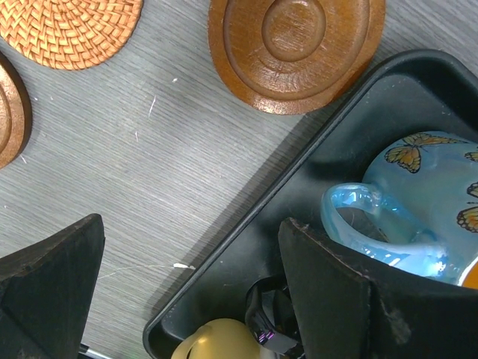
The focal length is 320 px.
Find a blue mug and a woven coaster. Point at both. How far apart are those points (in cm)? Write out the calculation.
Blue mug: at (435, 194), depth ~ 17.8 cm
Woven coaster: at (67, 33), depth ~ 21.2 cm
Difference in the image plane ~ 24.2 cm
Depth difference = 21.2 - 17.8 = 3.4 cm
Straight-line distance = sqrt(difference in the image plane**2 + depth difference**2) = sqrt(24.2**2 + 3.4**2) = 24.4 cm
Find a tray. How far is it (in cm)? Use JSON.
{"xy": [419, 93], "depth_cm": 22.5}
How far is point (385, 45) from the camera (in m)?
0.214
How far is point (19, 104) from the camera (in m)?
0.228
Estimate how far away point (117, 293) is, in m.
0.315
